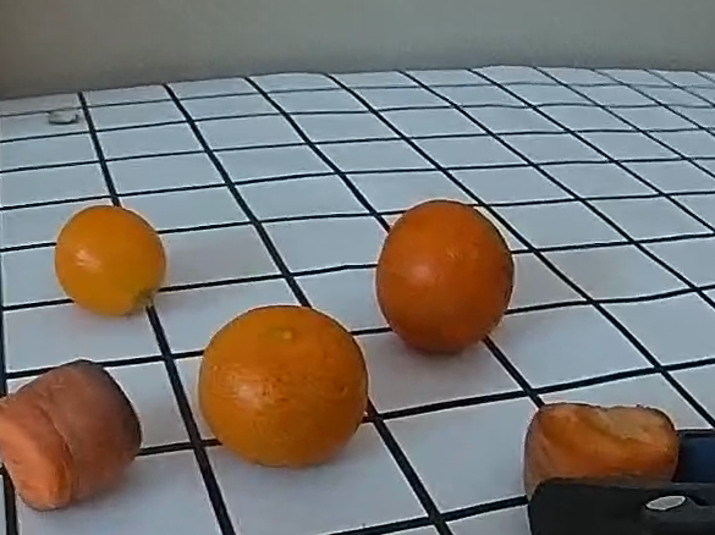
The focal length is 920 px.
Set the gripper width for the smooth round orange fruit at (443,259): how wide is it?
4.1 cm.
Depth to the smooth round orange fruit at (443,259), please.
24.2 cm.
